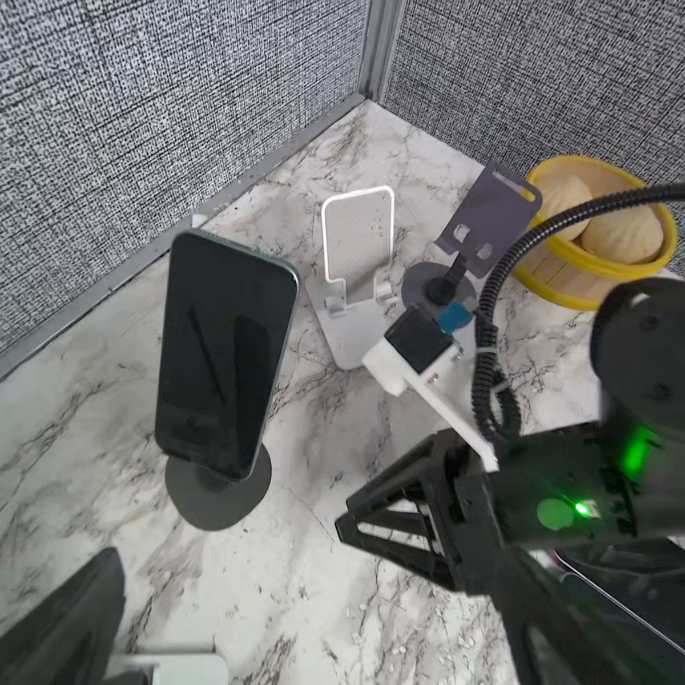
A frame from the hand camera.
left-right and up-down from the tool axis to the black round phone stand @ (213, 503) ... left: 7.3 centimeters and down: 15.2 centimeters
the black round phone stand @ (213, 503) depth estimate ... 30.8 centimeters
